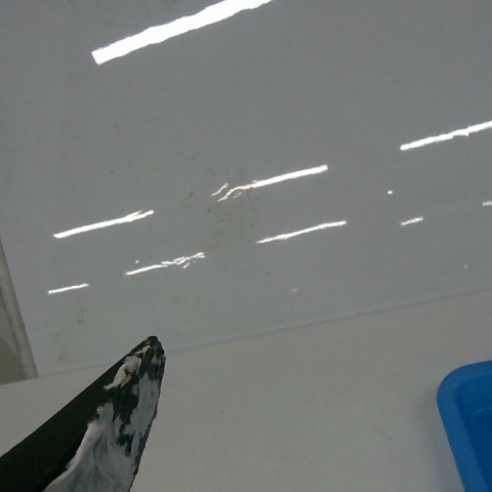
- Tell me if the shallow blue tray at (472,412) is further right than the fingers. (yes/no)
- Yes
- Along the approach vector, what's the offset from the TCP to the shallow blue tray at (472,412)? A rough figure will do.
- About 0.14 m
